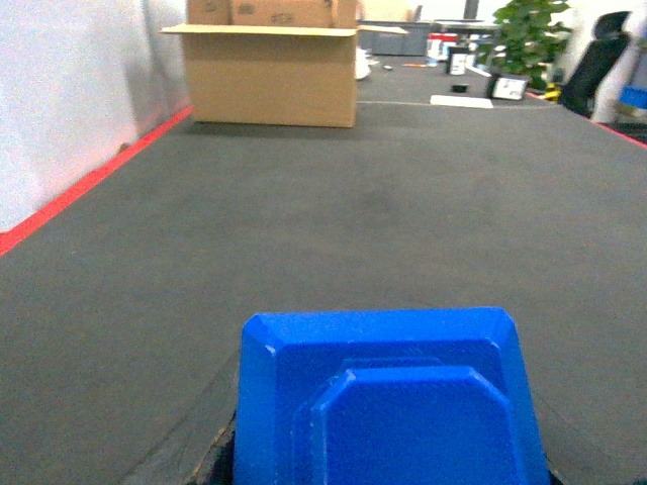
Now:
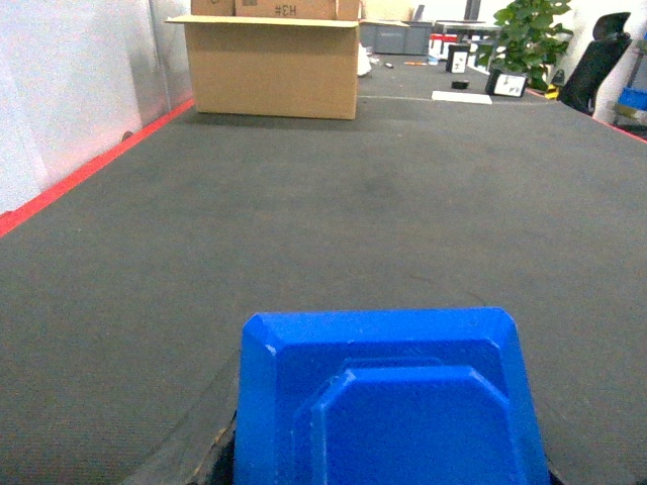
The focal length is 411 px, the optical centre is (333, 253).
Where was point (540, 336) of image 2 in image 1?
[544, 364]
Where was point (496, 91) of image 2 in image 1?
[496, 95]
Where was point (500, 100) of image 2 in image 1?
[500, 104]
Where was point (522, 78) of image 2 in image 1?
[522, 81]
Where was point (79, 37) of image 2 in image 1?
[74, 51]
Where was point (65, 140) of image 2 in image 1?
[60, 156]
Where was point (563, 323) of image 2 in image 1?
[567, 349]
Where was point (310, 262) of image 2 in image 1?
[310, 284]
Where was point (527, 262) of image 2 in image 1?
[529, 281]
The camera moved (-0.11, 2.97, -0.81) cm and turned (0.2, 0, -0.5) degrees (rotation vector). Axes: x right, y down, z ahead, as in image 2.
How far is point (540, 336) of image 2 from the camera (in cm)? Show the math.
In image 1: (544, 364)
Lens distortion: small
Without the rotation = (544, 364) rotated by (-0.2, 0, 0.5) degrees = (543, 367)
Parallax in y = 367 - 336 = 31 px
Pixels from centre = 367 - 253 = 114 px
Depth = (focal length * move down - pixels from centre * move ahead) / parallax = (411 * 2.97 - 114 * (-0.81)) / 31 = (1220.67 - (-92.34)) / 31 = 1313.01 / 31 = 42.4 cm
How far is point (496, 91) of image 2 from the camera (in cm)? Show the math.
In image 1: (496, 95)
Lens distortion: small
Without the rotation = (496, 95) rotated by (-0.2, 0, 0.5) degrees = (497, 98)
Parallax in y = 98 - 91 = 7 px, too small to triangulate
Estimated depth ≈ 160.3 cm
